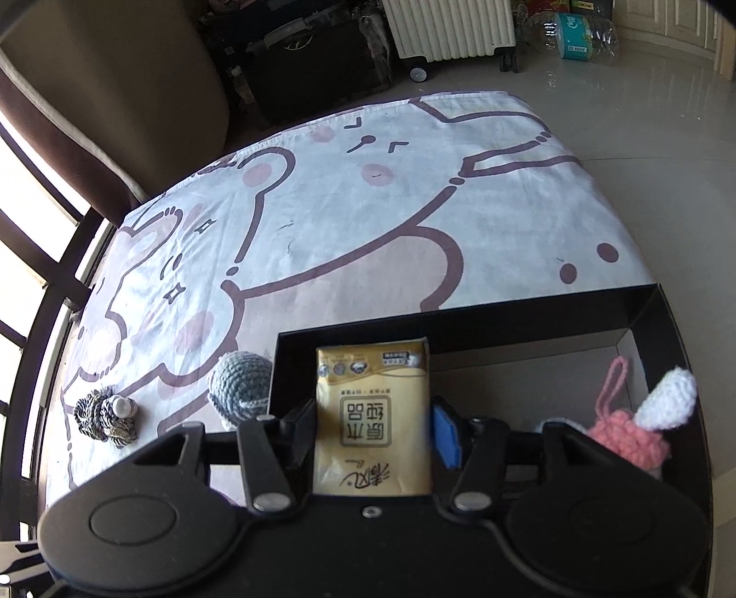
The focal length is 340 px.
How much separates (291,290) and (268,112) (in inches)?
31.70

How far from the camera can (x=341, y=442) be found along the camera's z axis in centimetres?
12.2

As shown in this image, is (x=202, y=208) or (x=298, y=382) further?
(x=202, y=208)

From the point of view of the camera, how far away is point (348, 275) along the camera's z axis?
263mm

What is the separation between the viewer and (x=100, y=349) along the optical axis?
13.08 inches

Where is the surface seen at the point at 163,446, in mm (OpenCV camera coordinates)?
(-55, 33, 72)

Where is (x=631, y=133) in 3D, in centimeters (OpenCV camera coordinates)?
(55.1, -39.8, 49.7)

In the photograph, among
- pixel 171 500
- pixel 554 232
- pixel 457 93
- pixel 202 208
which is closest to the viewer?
pixel 171 500

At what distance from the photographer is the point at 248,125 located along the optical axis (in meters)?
0.869

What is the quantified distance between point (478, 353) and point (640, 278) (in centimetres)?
15.1

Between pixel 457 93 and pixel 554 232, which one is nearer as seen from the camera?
pixel 554 232

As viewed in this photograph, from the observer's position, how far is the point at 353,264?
267 millimetres

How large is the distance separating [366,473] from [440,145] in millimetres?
324

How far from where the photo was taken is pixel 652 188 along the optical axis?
1.374 ft

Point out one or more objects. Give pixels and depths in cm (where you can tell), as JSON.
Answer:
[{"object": "tiled floor", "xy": [644, 115]}, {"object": "white radiator", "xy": [453, 27]}, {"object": "yellow tissue pack", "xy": [372, 422], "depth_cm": 12.3}, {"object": "brown curtain", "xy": [106, 92]}, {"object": "pink crochet toy", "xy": [634, 436], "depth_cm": 11.0}]

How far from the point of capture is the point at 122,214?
522 mm

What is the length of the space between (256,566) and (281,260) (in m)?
0.277

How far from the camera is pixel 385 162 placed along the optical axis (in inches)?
13.00
